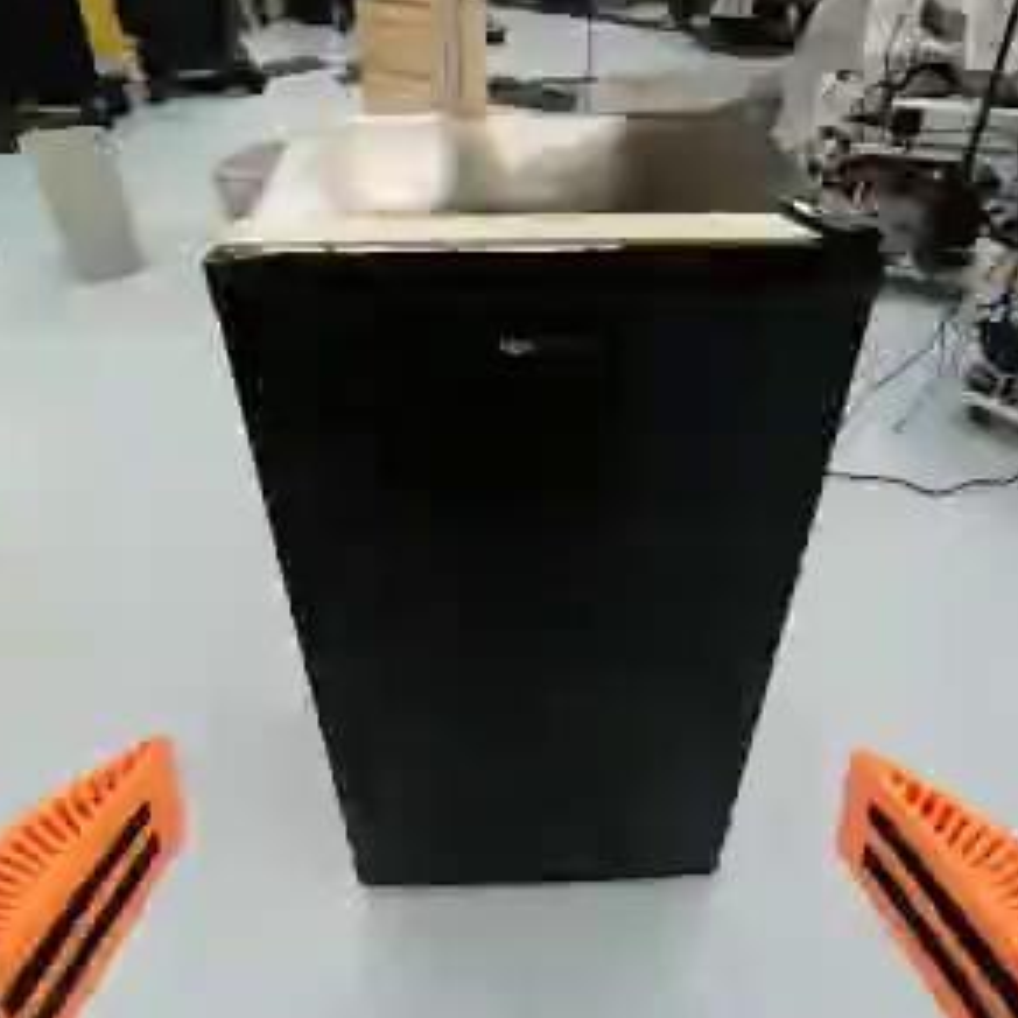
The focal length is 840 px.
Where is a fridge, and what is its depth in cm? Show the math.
Pixel: (547, 529)
Endpoints: (267, 510), (819, 486)
Apparent size = √((819 − 267)² + (510 − 486)²) = 553 px
Real size ≈ 45.4 cm
Distance from the camera = focal length × real size ÷ apparent size = 840 × 45.4 ÷ 553 = 69.0 cm
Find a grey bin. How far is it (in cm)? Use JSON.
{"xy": [85, 208], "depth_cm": 248.5}
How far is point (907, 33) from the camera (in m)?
2.335
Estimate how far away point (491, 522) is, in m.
0.699
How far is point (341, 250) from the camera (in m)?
0.577
